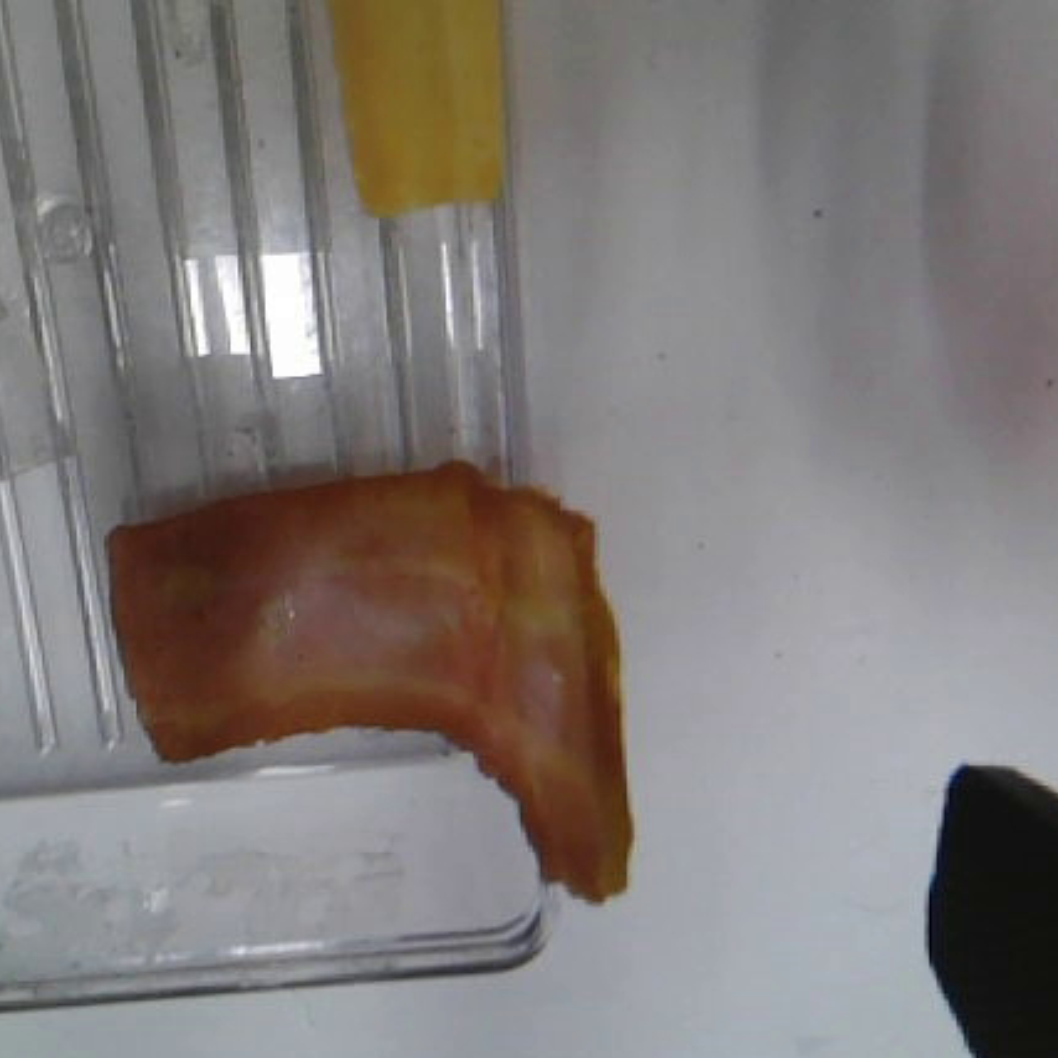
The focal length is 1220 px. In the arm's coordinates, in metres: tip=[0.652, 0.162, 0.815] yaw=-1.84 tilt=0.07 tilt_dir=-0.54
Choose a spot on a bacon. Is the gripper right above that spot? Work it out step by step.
Bacon: pixel (429, 600)
Where the gripper would land: (432, 606)
Error right in the picture: about 0.000 m
Error up in the picture: about 0.000 m
Picture right, in the arm's axes = (cos(yaw), sin(yaw)) = (cos(-1.84), sin(-1.84)) = (-0.266, -0.964)
Picture up, in the arm's axes = (-sin(yaw), cos(yaw)) = (0.964, -0.266)
Move = error right * picture right + error up * picture up = 0.000 * (-0.266, -0.964) + 0.000 * (0.964, -0.266) = (0.000, 0.000) m
New position = tip + move = (0.652, 0.162) + (0.000, 0.000) = (0.652, 0.162) m
Distance to move = sqrt(0.000^2 + 0.000^2) = 0.000 m
Lined up (within 0.02 m)? 0.000 < 0.02, so yes
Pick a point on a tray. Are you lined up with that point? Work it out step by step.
Tray: pixel (125, 303)
Where the gripper would land: (432, 606)
Error right in the picture: about -0.047 m
Error up in the picture: about 0.044 m
Picture right, in the arm's axes = (cos(yaw), sin(yaw)) = (cos(-1.84), sin(-1.84)) = (-0.266, -0.964)
Picture up, in the arm's axes = (-sin(yaw), cos(yaw)) = (0.964, -0.266)
Move = error right * picture right + error up * picture up = -0.047 * (-0.266, -0.964) + 0.044 * (0.964, -0.266) = (0.055, 0.034) m
New position = tip + move = (0.652, 0.162) + (0.055, 0.034) = (0.707, 0.196) m
Distance to move = sqrt(0.055^2 + 0.034^2) = 0.065 m
Lined up (within 0.02 m)? 0.065 >= 0.02, so no
